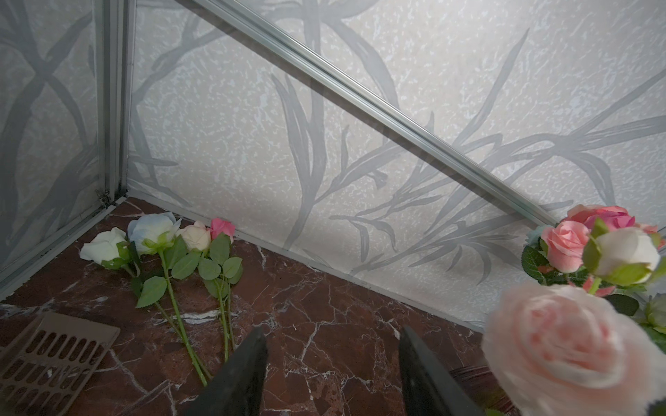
Operator: Project the fingertip-to-thin green rose stem at (190, 351) vector onto the approach axis: how long is it?
Robot: 164 millimeters.
Operator: What's the forward offset of the pink rose at (565, 239) from the fingertips along the tool axis?
Robot: 182 millimeters.
Operator: which way to nudge the arm for the pink rose at (565, 239), left or right
Robot: Right.
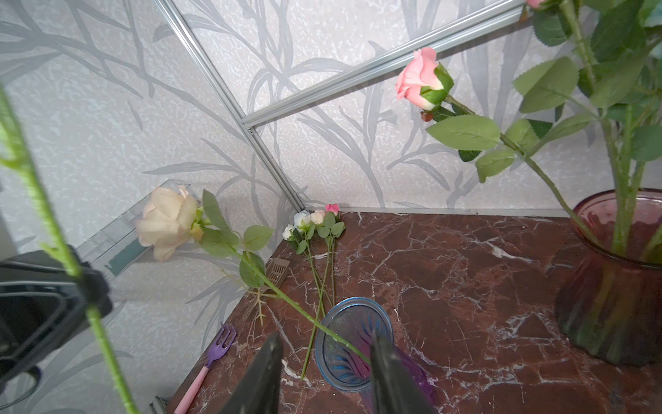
Operator: Project the fingertip-to-stem at (352, 348) vector onto the approach axis: how long is it?
Robot: 143 millimeters.
Operator: which way to nudge the arm for the stem at (352, 348), left or right
Robot: Right.
